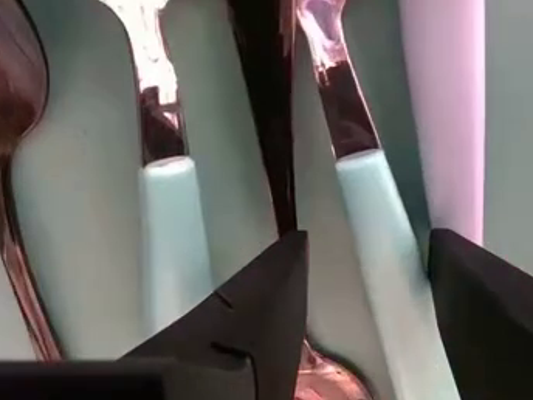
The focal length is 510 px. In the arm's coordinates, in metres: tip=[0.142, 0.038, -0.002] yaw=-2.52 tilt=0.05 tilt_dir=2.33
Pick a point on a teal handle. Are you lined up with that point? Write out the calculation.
Teal handle: at (380, 289)
Going straight down, the gripper lands at: (380, 258)
Error right in the image ≈ 0.000 m
Error up in the image ≈ -0.006 m
Image right, in the arm's axes = (cos(yaw), sin(yaw)) = (cos(-2.52), sin(-2.52)) = (-0.813, -0.582)
Image up, in the arm's axes = (-sin(yaw), cos(yaw)) = (0.582, -0.813)
Move = error right * image right + error up * image up = 0.000 * (-0.813, -0.582) + (-0.006) * (0.582, -0.813) = (-0.003, 0.005) m
Target = tip + move = (0.142, 0.038) + (-0.003, 0.005) = (0.139, 0.043) m
Distance to move = sqrt((-0.003)^2 + 0.005^2) = 0.006 m
Lined up (within 0.02 m)? 0.006 < 0.02, so yes
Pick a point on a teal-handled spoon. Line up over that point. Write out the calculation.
Teal-handled spoon: at (372, 251)
Going straight down, the gripper lands at: (380, 258)
Error right in the image ≈ -0.001 m
Error up in the image ≈ 0.002 m
Image right, in the arm's axes = (cos(yaw), sin(yaw)) = (cos(-2.52), sin(-2.52)) = (-0.813, -0.582)
Image up, in the arm's axes = (-sin(yaw), cos(yaw)) = (0.582, -0.813)
Move = error right * image right + error up * image up = -0.001 * (-0.813, -0.582) + 0.002 * (0.582, -0.813) = (0.002, -0.001) m
Target = tip + move = (0.142, 0.038) + (0.002, -0.001) = (0.144, 0.037) m
Distance to move = sqrt(0.002^2 + (-0.001)^2) = 0.002 m
Lined up to begin with (within 0.02 m)? 0.002 < 0.02, so yes
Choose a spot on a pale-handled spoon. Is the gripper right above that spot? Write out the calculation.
Pale-handled spoon: at (169, 236)
Going straight down, the gripper lands at: (380, 258)
Error right in the image ≈ -0.043 m
Error up in the image ≈ 0.006 m
Image right, in the arm's axes = (cos(yaw), sin(yaw)) = (cos(-2.52), sin(-2.52)) = (-0.813, -0.582)
Image up, in the arm's axes = (-sin(yaw), cos(yaw)) = (0.582, -0.813)
Move = error right * image right + error up * image up = -0.043 * (-0.813, -0.582) + 0.006 * (0.582, -0.813) = (0.038, 0.020) m
Target = tip + move = (0.142, 0.038) + (0.038, 0.020) = (0.180, 0.058) m
Distance to move = sqrt(0.038^2 + 0.020^2) = 0.043 m
Lined up (within 0.02 m)? 0.043 >= 0.02, so no
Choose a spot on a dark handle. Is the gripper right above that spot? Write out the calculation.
Dark handle: at (257, 34)
Going straight down, the gripper lands at: (380, 258)
Error right in the image ≈ -0.025 m
Error up in the image ≈ 0.046 m
Image right, in the arm's axes = (cos(yaw), sin(yaw)) = (cos(-2.52), sin(-2.52)) = (-0.813, -0.582)
Image up, in the arm's axes = (-sin(yaw), cos(yaw)) = (0.582, -0.813)
Move = error right * image right + error up * image up = -0.025 * (-0.813, -0.582) + 0.046 * (0.582, -0.813) = (0.047, -0.023) m
Target = tip + move = (0.142, 0.038) + (0.047, -0.023) = (0.189, 0.015) m
Distance to move = sqrt(0.047^2 + (-0.023)^2) = 0.052 m
Lined up (within 0.02 m)? 0.052 >= 0.02, so no
